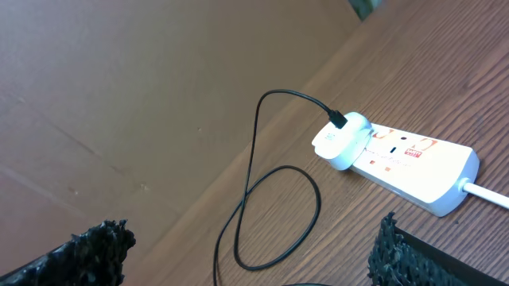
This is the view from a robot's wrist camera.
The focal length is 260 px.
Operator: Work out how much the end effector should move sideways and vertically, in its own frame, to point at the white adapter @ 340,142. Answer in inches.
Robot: right by 4.0, down by 2.1
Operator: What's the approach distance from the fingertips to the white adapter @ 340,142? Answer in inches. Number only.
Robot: 7.9
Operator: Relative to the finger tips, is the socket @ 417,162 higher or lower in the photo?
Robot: higher
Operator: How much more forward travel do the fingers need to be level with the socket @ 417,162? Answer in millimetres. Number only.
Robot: 141
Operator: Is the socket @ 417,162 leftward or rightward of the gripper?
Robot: right
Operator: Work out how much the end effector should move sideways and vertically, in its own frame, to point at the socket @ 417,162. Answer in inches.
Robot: right by 6.1, down by 1.9
